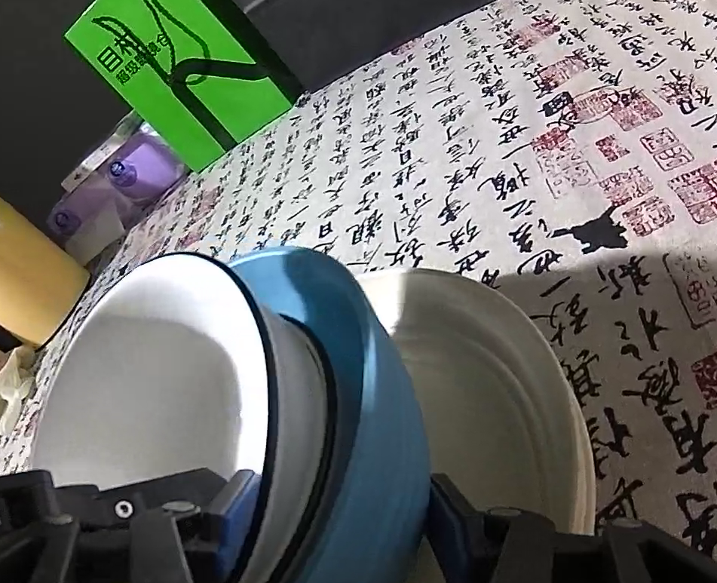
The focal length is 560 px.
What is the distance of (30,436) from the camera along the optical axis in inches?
20.35

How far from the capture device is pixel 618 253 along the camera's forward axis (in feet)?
0.74

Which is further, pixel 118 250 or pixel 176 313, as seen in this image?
pixel 118 250

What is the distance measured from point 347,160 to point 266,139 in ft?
0.72

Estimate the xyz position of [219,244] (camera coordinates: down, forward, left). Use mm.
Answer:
(-44, 505, 127)

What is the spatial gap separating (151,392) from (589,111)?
28.6cm

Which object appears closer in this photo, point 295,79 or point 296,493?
point 296,493

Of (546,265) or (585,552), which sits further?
(546,265)

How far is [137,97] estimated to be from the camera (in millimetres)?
671

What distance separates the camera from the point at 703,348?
17.2 centimetres

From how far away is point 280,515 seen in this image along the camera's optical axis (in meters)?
0.10

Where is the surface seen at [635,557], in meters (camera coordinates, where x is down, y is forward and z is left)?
(0.040, 0.072, -0.043)

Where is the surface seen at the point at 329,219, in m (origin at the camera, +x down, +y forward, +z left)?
(-0.052, 0.402, 0.021)

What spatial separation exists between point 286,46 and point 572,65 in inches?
14.97

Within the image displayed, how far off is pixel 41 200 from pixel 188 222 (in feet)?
9.63

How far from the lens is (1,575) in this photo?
6.7 centimetres

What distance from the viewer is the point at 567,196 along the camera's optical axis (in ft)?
0.88

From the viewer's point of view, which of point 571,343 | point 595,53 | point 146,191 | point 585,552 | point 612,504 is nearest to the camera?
point 585,552

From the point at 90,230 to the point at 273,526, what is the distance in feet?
2.64

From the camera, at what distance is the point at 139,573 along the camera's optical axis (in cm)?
6.8

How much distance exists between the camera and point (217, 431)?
0.545 feet

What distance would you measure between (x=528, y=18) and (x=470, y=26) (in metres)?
0.08

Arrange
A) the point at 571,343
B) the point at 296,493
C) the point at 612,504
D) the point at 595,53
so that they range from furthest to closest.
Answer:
1. the point at 595,53
2. the point at 571,343
3. the point at 612,504
4. the point at 296,493
